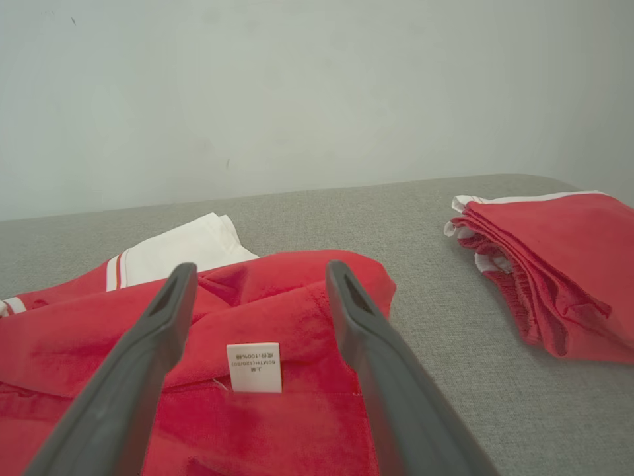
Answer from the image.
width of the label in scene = 1.0 inches
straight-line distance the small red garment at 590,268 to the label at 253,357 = 8.2 inches
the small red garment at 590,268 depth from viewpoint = 7.4 inches
